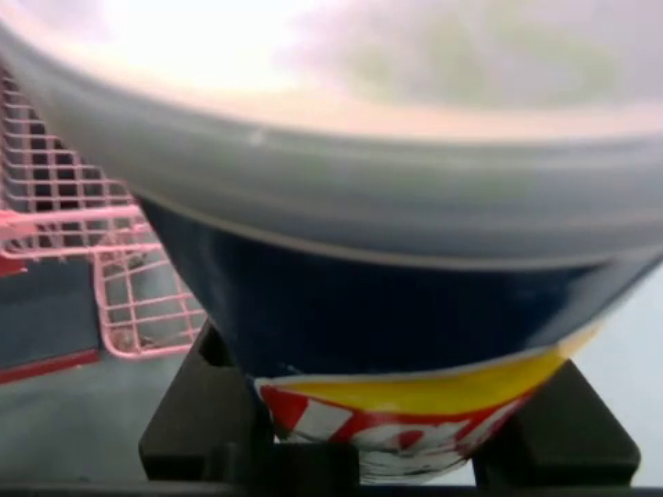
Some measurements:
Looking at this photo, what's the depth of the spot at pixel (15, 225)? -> Close to 371mm.
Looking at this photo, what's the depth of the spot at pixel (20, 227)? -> Close to 372mm.
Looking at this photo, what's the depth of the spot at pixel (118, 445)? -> Close to 904mm.
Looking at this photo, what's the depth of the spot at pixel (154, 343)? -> Close to 963mm.
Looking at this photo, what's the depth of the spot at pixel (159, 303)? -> Close to 1018mm.
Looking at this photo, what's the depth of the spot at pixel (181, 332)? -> Close to 1009mm.
